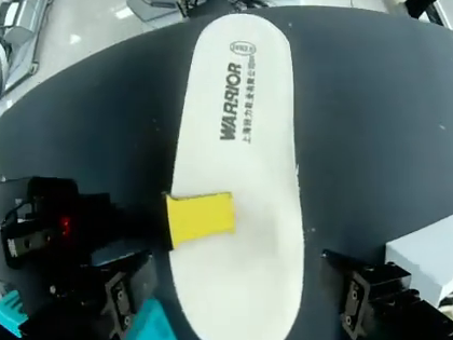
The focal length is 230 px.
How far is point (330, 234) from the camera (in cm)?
29.2
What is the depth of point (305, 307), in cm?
30.7
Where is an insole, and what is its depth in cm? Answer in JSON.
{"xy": [237, 280], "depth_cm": 13.0}
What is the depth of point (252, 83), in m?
0.136
